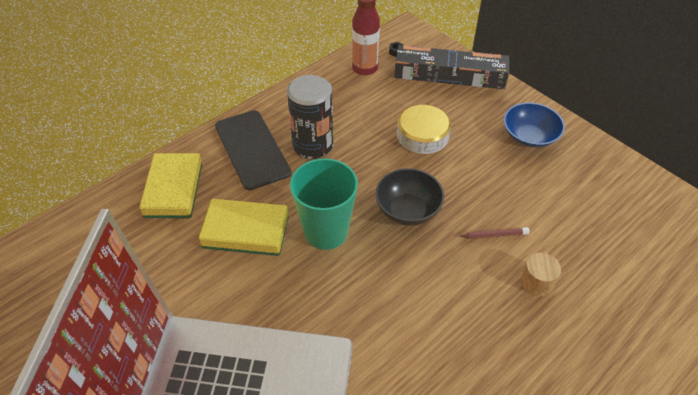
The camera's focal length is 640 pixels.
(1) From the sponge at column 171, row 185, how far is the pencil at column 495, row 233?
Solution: around 18.8 inches
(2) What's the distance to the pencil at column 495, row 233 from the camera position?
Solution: around 35.6 inches
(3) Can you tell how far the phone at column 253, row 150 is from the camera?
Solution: around 39.7 inches
